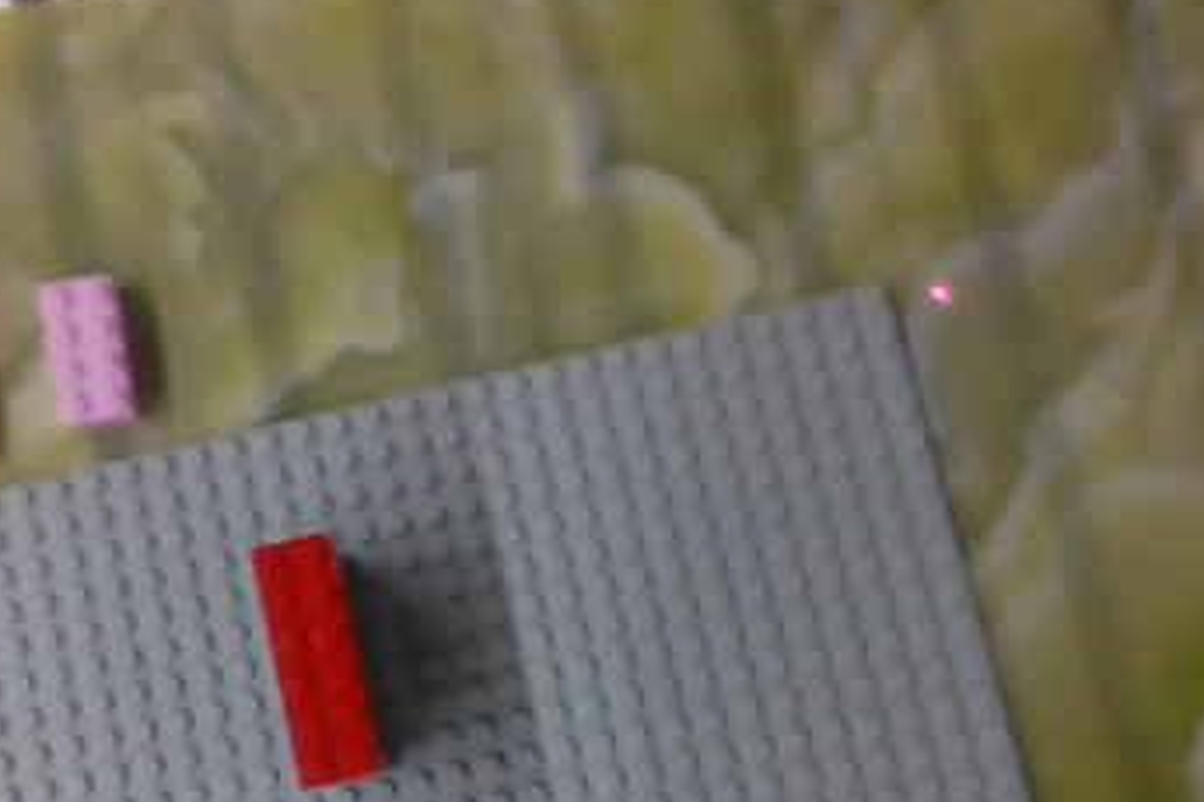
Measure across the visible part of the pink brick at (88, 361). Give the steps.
Actual size ≈ 3.4 cm
Edges: (73, 278), (102, 430)
Size in pixels = √((102 − 73)² + (430 − 278)²) = 155 px
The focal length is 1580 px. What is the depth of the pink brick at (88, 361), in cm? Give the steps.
Depth = focal length × actual size ÷ size in pixels = 1580 × 3.4 ÷ 155 = 34.7 cm
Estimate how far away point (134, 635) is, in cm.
34.1
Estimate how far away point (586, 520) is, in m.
0.336
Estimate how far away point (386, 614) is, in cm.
33.8
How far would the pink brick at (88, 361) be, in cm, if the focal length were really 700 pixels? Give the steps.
Depth = focal length × actual size ÷ size in pixels = 700 × 3.4 ÷ 155 = 15.4 cm
